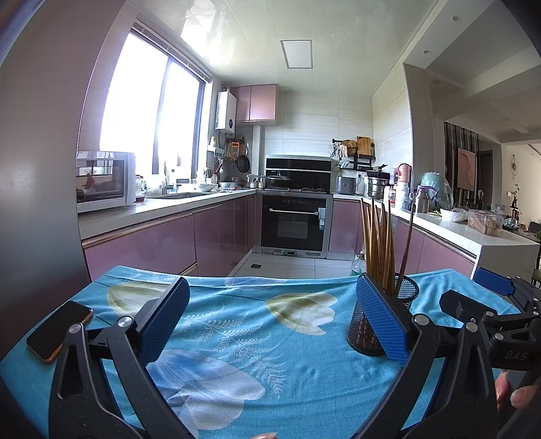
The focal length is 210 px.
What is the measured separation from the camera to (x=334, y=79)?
7.059 feet

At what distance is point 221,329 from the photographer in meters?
0.270

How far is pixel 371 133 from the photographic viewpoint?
259.8 centimetres

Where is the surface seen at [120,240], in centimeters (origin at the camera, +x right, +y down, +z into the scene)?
(-53.8, 8.0, 59.4)

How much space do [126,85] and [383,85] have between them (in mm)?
2718

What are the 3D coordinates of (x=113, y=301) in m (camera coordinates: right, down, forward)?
(-0.288, 0.151, 0.273)

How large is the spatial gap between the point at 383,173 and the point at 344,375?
2084 mm

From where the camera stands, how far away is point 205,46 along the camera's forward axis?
4.805ft

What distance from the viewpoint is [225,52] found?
163.0 cm

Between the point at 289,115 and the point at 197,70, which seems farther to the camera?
the point at 289,115

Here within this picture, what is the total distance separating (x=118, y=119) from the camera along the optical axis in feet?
3.447

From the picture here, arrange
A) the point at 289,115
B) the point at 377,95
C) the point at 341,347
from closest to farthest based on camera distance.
the point at 341,347, the point at 377,95, the point at 289,115

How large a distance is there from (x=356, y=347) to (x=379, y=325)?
0.205 m

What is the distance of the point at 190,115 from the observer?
207.0cm

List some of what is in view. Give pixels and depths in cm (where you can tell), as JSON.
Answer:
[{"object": "blue tablecloth", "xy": [257, 334], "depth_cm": 26.6}, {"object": "phone", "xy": [59, 329]}, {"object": "wooden chopsticks", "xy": [377, 250], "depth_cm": 27.6}, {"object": "mesh holder", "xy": [362, 332]}]

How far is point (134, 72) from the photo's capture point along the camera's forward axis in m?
1.033

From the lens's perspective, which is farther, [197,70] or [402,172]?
[197,70]

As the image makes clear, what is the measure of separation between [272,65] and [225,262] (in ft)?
7.174
